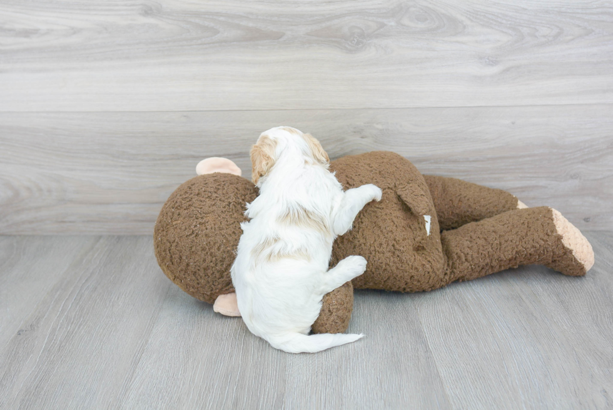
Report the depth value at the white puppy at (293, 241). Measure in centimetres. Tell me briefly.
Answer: The estimated depth of the white puppy at (293, 241) from the camera is 72.2 cm.
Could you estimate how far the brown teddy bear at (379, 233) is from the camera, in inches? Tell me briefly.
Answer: The depth of the brown teddy bear at (379, 233) is 31.7 in.
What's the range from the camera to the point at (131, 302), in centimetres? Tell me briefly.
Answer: Seen from the camera, the point at (131, 302) lies at a depth of 85.6 cm.
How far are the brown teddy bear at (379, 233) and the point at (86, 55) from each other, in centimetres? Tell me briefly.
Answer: distance from the brown teddy bear at (379, 233) to the point at (86, 55) is roughly 52.0 cm
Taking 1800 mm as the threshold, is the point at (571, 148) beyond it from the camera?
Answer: no
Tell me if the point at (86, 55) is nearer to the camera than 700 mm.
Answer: no
